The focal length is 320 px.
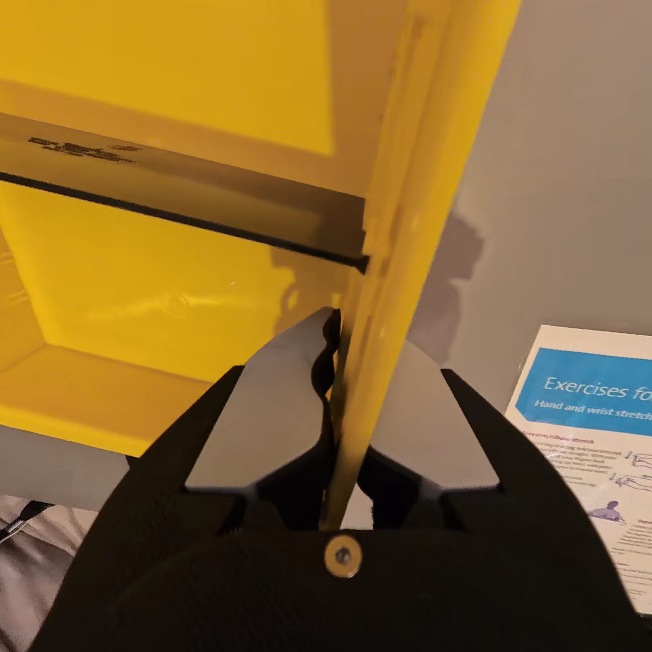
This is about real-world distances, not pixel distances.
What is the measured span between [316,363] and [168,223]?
10.9 centimetres

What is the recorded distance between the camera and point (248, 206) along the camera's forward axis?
0.105 metres

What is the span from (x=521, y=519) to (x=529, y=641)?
2.0cm

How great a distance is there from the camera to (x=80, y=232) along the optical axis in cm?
17.1

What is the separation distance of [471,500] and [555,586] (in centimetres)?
1.7

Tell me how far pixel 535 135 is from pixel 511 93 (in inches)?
0.67

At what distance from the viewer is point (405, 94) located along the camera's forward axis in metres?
0.075

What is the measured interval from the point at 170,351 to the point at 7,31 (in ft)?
0.481

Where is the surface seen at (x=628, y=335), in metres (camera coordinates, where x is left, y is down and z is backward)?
(-0.145, 0.005, -0.143)

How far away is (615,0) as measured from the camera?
0.094 metres

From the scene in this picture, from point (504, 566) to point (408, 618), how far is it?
1.7 centimetres

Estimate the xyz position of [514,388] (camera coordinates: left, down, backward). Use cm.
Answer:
(-10.5, 3.5, -17.1)

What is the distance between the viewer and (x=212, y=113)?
130mm

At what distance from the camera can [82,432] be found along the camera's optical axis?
0.600 ft

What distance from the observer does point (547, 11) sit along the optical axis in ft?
0.325

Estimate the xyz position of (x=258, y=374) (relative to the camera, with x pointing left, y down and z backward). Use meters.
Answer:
(0.019, 0.014, -0.095)

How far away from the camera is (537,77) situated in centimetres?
10.7

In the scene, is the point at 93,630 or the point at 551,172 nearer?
the point at 93,630

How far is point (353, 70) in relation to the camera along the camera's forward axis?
0.113m
